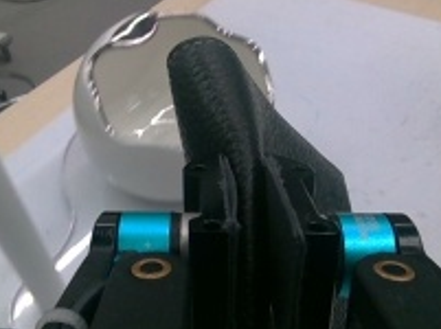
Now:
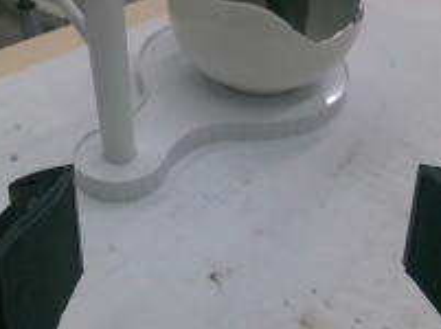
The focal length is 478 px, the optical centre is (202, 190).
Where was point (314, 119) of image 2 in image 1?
hidden
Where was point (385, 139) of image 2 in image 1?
hidden
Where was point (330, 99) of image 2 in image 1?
hidden
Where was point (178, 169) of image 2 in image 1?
hidden
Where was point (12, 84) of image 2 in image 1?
out of view
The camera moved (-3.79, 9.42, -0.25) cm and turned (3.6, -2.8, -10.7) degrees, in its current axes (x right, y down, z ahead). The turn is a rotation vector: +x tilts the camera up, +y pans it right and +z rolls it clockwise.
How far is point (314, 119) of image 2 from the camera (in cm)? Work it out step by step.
In image 1: hidden, so can't triangulate
Depth by eye: about 33.8 cm
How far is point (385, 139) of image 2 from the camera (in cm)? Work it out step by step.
In image 1: hidden, so can't triangulate
Depth by eye: about 33.9 cm
